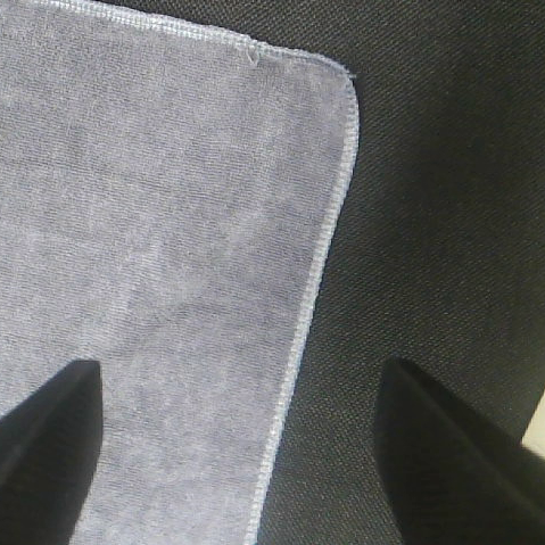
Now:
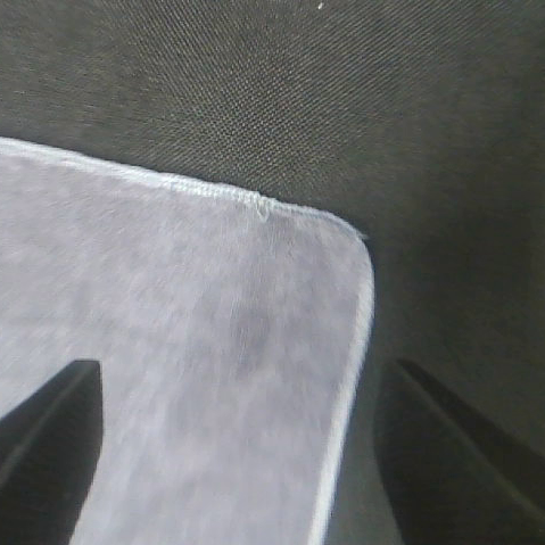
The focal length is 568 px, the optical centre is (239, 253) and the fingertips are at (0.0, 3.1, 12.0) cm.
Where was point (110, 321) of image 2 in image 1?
[104, 165]
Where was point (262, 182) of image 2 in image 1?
[252, 26]
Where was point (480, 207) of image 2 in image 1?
[466, 52]
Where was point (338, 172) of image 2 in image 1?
[328, 16]
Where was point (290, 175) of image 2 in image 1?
[281, 19]
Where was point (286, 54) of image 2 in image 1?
out of view
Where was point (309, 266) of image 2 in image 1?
[297, 112]
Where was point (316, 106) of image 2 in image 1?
out of view
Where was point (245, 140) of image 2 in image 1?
out of view
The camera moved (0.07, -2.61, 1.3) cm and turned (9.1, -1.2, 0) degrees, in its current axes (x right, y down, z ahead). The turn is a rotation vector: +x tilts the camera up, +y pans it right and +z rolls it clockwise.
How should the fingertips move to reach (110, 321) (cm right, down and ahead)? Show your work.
In image 1: (104, 165)
Lens distortion: small
Without the rotation = (104, 165) rotated by (-9.1, 1.2, 0) degrees = (118, 256)
Parallax in y = 256 - 321 = -65 px
Pixels from centre = 256 - 253 = 3 px
Depth = (focal length · move down - pixels from centre · move ahead) / parallax = (568 · (-2.61) - 3 · 1.3) / (-65) = (-1482.48 - 3.9) / (-65) = -1486.38 / (-65) = 22.9 cm
Right of the camera = (x - centre x) · depth / focal length = (110 - 239) · 22.9 / 568 = -5.2 cm
Down from the camera = (y - centre y) · depth / focal length = (321 - 253) · 22.9 / 568 = 2.7 cm
Offset = (right, down, depth) - fingertips = (-5.2, 2.7, 22.9) - (0.0, 3.1, 12.0) = (-5.2, -0.4, 10.9) cm
Between the fingers? no
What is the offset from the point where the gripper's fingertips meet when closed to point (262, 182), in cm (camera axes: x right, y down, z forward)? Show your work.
In image 1: (252, 26)
Lens distortion: small
Without the rotation = (252, 26) rotated by (-9.1, 1.2, 0) degrees = (263, 125)
Parallax in y = 125 - 182 = -57 px
Pixels from centre = 125 - 253 = -128 px
Depth = (focal length · move down - pixels from centre · move ahead) / parallax = (568 · (-2.61) - (-128) · 1.3) / (-57) = (-1482.48 - (-166.4)) / (-57) = -1316.08 / (-57) = 23.1 cm
Right of the camera = (x - centre x) · depth / focal length = (262 - 239) · 23.1 / 568 = 0.9 cm
Down from the camera = (y - centre y) · depth / focal length = (182 - 253) · 23.1 / 568 = -2.9 cm
Offset = (right, down, depth) - fingertips = (0.9, -2.9, 23.1) - (0.0, 3.1, 12.0) = (0.9, -6.0, 11.1) cm
Between the fingers? no
